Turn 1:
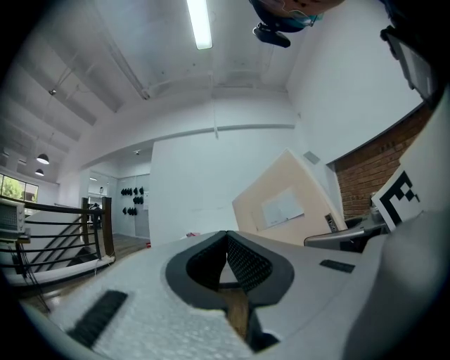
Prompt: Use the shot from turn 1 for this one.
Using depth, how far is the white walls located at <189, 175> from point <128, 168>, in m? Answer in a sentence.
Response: The estimated distance from point <128, 168> to the white walls located at <189, 175> is 4.50 meters.

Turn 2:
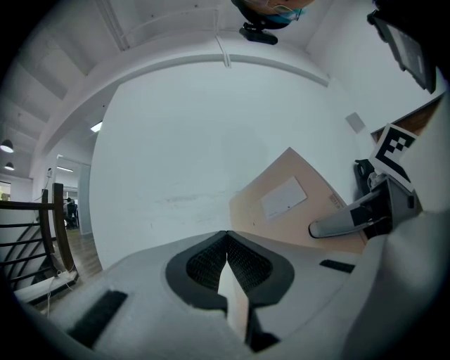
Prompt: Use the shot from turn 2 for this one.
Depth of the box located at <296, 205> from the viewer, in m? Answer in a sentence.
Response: The estimated depth of the box located at <296, 205> from the camera is 0.15 meters.

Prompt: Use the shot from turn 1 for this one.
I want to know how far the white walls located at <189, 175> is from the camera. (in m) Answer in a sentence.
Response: The z-distance from the camera to the white walls located at <189, 175> is 1.36 meters.

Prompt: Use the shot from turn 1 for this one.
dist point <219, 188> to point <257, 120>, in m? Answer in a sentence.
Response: The distance separating point <219, 188> and point <257, 120> is roughly 1.15 meters.

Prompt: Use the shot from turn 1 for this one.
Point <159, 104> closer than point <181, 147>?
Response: No.

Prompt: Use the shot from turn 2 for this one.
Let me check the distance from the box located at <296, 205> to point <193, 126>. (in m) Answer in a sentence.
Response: The real-world distance between the box located at <296, 205> and point <193, 126> is approximately 0.56 meters.

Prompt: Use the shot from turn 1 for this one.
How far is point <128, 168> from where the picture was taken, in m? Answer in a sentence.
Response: The picture puts point <128, 168> at a depth of 3.72 meters.

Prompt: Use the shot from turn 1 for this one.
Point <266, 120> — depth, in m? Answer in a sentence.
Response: The picture puts point <266, 120> at a depth of 1.46 meters.

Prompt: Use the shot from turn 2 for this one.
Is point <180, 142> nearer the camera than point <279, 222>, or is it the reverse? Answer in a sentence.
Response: Of point <180, 142> and point <279, 222>, the camera is closer to point <279, 222>.

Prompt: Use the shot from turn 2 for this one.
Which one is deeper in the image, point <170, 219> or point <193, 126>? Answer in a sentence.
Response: Ranking point <193, 126> and point <170, 219> by depth, the farther comes out as point <193, 126>.

